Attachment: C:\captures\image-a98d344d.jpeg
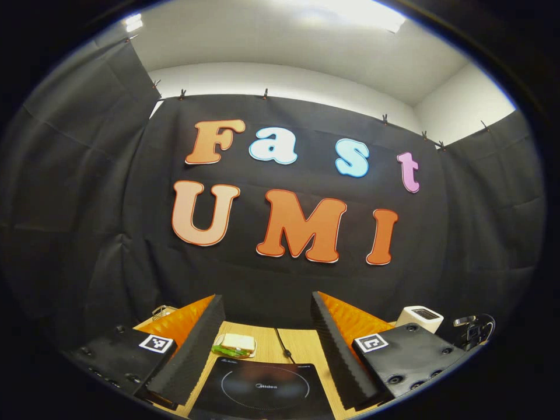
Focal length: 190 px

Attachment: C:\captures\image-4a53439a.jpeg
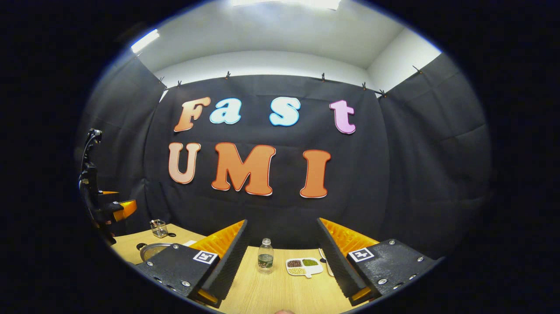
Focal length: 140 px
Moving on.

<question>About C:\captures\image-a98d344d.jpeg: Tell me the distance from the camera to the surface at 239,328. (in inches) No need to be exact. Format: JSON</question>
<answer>{"answer_in": 24}</answer>
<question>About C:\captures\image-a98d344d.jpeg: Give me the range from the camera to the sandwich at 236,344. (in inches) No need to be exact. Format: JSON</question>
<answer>{"answer_in": 17}</answer>
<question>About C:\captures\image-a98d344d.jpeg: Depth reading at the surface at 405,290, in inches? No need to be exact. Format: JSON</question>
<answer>{"answer_in": 26}</answer>
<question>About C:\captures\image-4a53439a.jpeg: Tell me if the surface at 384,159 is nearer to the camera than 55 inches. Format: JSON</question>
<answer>{"answer": true}</answer>
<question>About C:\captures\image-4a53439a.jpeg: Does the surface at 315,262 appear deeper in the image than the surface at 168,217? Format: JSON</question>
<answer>{"answer": false}</answer>
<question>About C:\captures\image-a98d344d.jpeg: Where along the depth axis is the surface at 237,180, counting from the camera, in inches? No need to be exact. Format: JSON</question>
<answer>{"answer_in": 32}</answer>
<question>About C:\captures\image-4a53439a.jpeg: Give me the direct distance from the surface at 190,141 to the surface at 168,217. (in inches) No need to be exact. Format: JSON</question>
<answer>{"answer_in": 25}</answer>
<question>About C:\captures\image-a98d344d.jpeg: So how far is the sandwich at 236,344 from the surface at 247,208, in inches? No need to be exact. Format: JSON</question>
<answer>{"answer_in": 24}</answer>
